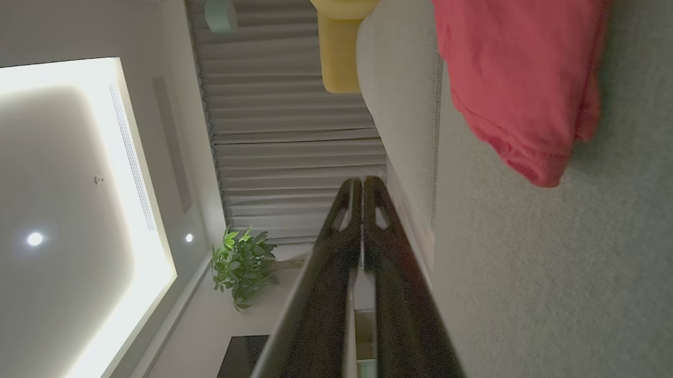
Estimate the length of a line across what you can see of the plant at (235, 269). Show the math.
Actual size ≈ 71.1 cm
Edge pixels: (219, 289), (266, 235)
Size in pixels = √((266 − 219)² + (289 − 235)²) = 72 px
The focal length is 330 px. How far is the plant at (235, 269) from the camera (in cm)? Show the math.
Distance from the camera = focal length × actual size ÷ size in pixels = 330 × 71.1 ÷ 72 = 325.9 cm
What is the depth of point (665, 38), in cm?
11.4
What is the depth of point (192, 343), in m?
2.942
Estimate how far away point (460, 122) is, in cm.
31.0
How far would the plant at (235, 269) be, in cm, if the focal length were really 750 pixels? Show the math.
Distance from the camera = focal length × actual size ÷ size in pixels = 750 × 71.1 ÷ 72 = 740.6 cm
